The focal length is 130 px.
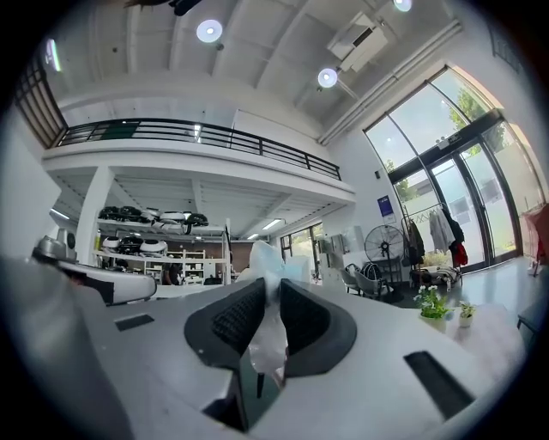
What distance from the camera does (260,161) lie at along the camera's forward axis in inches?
83.02

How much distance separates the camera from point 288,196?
295.9 cm

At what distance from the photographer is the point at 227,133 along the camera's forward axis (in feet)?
8.04

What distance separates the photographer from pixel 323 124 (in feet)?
13.94

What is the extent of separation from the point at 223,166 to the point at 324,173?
2872 millimetres

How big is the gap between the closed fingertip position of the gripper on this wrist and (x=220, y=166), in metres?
2.11

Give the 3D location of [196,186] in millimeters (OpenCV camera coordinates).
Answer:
(-1460, -563, 2148)

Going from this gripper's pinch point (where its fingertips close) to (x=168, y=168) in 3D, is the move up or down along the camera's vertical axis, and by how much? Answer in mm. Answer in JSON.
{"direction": "up", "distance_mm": 760}

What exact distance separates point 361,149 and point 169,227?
4.79 m

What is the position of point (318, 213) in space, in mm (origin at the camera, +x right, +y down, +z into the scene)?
(1564, -140, 4519)

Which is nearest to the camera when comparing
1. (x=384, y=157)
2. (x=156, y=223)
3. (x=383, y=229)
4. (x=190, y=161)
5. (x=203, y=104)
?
(x=156, y=223)

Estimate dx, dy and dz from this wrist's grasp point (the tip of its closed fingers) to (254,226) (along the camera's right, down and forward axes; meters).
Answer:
(-0.843, 0.315, 5.140)

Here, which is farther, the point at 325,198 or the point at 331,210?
the point at 331,210

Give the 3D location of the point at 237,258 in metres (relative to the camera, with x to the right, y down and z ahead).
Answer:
(-1.915, 2.059, 6.246)

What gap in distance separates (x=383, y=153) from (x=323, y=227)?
2.95 metres

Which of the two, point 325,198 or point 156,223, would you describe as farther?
point 325,198

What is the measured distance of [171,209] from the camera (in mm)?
3178

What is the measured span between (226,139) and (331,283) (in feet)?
14.66

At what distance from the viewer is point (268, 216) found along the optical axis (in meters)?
4.01

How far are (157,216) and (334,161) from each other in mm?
4929

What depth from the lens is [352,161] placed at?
3.45 m

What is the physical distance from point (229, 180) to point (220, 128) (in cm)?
135.2

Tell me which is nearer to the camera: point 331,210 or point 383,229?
point 383,229

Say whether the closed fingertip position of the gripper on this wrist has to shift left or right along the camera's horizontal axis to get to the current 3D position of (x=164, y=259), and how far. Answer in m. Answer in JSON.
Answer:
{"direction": "left", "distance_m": 1.384}

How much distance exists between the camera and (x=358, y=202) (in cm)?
327.5

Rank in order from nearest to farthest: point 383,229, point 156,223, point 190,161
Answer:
point 156,223 < point 190,161 < point 383,229

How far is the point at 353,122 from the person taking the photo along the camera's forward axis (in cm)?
326.0
